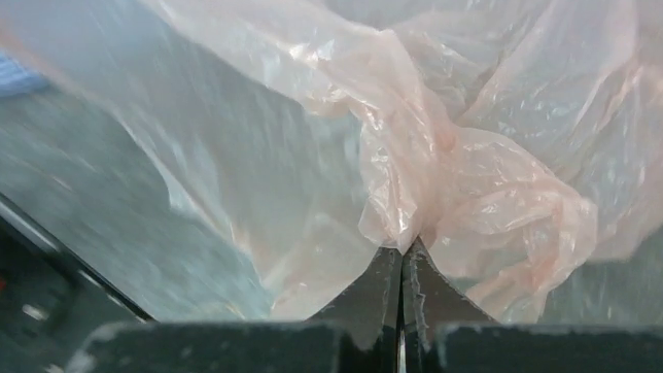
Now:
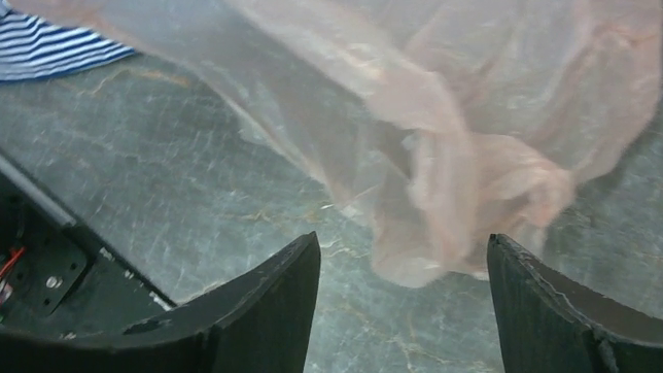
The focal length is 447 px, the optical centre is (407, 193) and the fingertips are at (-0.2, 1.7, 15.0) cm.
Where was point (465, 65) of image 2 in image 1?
[459, 67]
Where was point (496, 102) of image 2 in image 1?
[498, 115]
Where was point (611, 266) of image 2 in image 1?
[625, 277]
